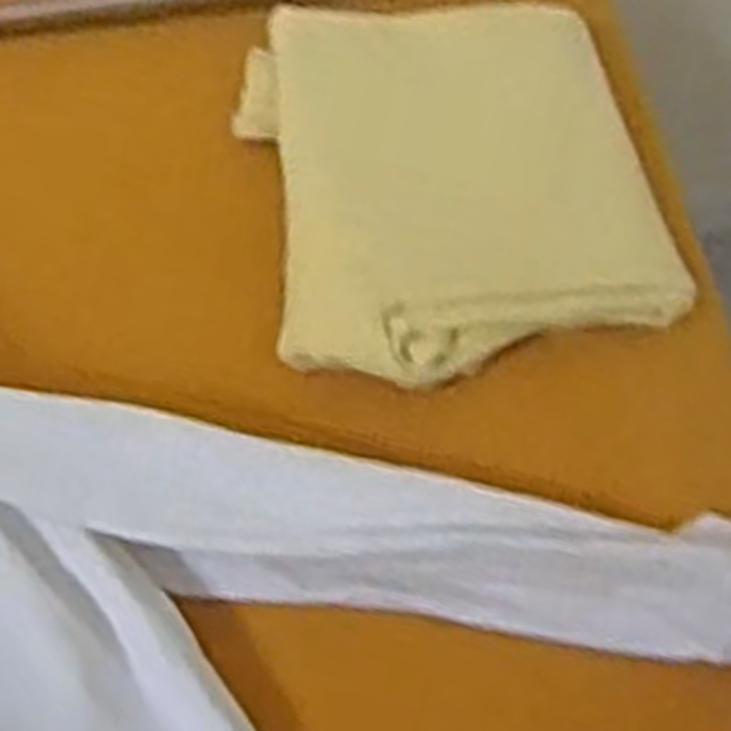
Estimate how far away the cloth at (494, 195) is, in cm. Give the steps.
Endpoints: (282, 277), (695, 280)
Physical size ≈ 21.0 cm
Size in the image = √((695 - 282)² + (280 - 277)²) = 413 px
Focal length ≈ 1420 px
Depth = focal length · physical size / size in the image = 1420 · 21.0 / 413 = 72.2 cm
